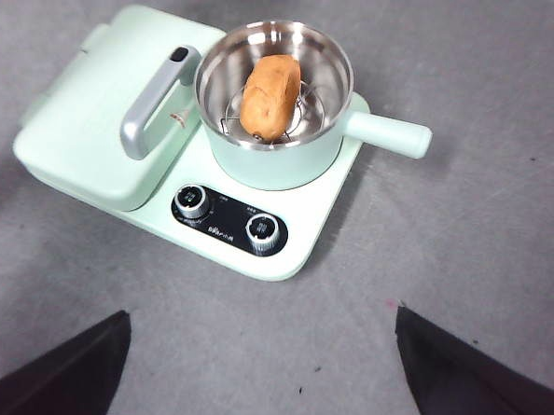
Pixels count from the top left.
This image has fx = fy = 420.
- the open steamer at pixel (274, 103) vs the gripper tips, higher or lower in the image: higher
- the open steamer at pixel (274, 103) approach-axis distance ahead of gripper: 31.7 centimeters
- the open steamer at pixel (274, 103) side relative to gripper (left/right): right
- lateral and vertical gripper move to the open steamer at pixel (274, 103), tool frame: right: 1.1 centimeters, up: 3.2 centimeters
